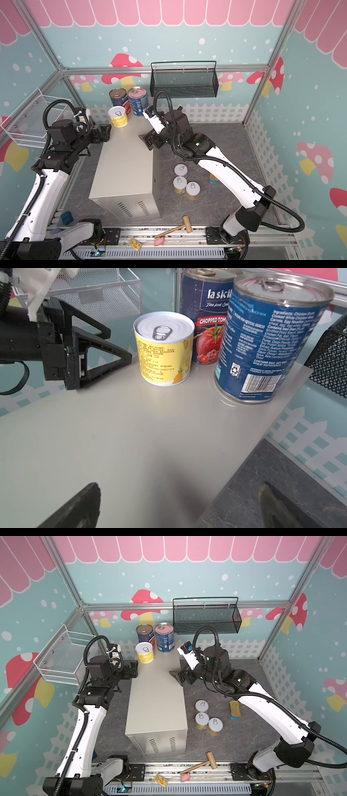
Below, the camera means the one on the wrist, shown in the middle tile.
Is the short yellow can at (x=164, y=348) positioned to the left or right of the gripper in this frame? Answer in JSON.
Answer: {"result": "left"}
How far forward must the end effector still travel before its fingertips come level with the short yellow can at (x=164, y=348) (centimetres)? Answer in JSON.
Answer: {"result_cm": 12.4}
